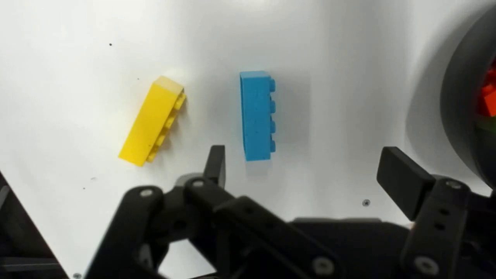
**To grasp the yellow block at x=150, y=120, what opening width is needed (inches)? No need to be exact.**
1 in.

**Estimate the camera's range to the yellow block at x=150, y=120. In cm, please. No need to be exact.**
20 cm.

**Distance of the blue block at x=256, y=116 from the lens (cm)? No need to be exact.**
21 cm.

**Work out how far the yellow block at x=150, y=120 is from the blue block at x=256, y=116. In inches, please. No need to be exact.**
3 in.

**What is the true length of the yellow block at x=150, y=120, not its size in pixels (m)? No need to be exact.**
0.07 m.

